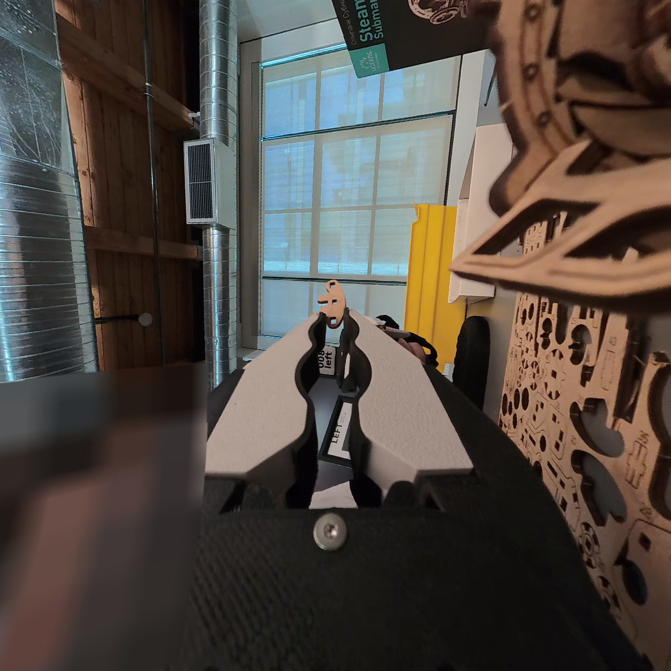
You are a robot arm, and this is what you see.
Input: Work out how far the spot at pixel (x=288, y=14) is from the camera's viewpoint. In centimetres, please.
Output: 273.3
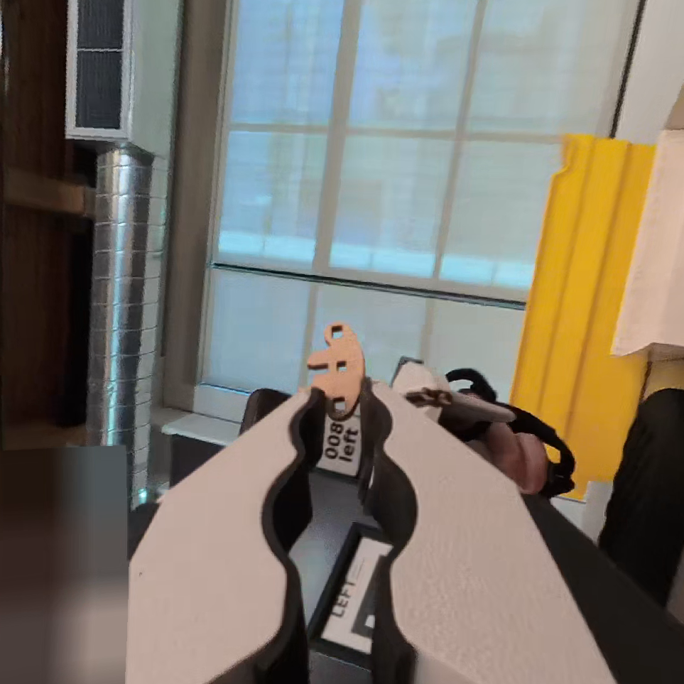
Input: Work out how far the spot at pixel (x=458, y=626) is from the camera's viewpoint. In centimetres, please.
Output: 6.8
